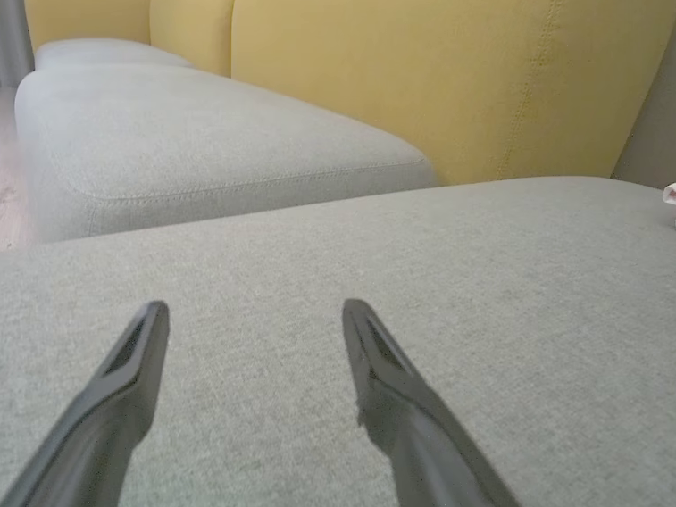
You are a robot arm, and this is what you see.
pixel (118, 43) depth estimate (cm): 198.1
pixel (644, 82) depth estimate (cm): 77.1
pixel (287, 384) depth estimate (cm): 16.3
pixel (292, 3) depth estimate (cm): 110.9
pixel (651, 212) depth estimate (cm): 43.8
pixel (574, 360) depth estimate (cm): 20.5
